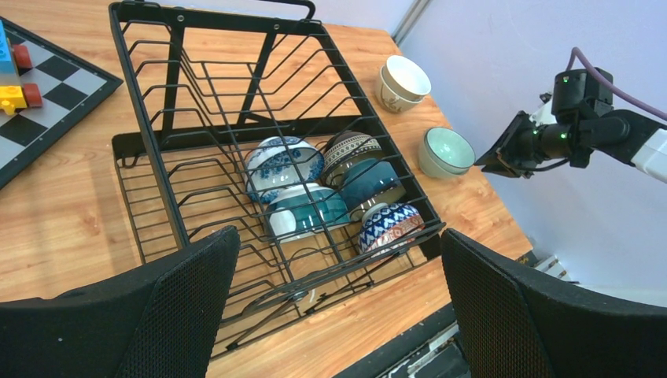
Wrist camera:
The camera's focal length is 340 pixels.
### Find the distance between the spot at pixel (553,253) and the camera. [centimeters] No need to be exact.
I'd say 79 centimeters.

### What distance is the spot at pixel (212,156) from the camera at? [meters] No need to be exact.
It's 0.51 meters away.

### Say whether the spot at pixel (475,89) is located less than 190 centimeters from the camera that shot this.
yes

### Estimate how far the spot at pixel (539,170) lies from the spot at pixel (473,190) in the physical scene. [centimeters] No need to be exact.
Roughly 19 centimeters.

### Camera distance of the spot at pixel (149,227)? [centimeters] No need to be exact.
Approximately 43 centimeters.

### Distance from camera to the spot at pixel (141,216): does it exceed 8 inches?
yes

